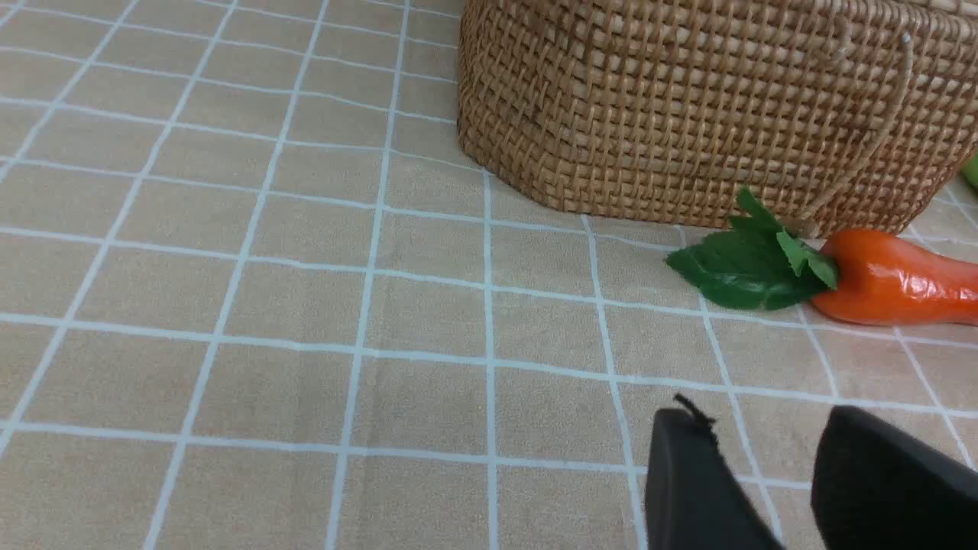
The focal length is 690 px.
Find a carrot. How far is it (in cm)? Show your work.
Position in the image: (895, 279)
Edges: (893, 326), (898, 238)
Size in pixels = √((898 − 893)² + (326 − 238)²) = 88 px
Actual size ≈ 4.0 cm
Depth = focal length × actual size / size in pixels = 690 × 4.0 / 88 = 31.4 cm
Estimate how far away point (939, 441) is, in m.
0.287
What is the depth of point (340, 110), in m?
0.364
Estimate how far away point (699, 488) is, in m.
0.091
